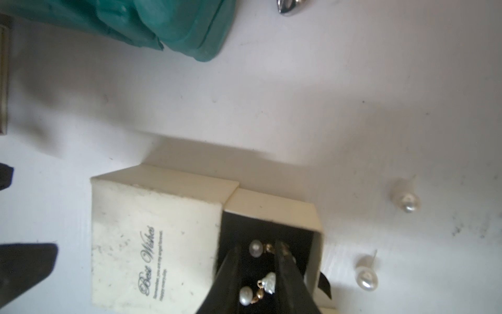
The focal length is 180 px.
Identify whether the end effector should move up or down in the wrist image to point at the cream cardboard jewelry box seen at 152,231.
Up

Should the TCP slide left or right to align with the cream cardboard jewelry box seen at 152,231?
Left

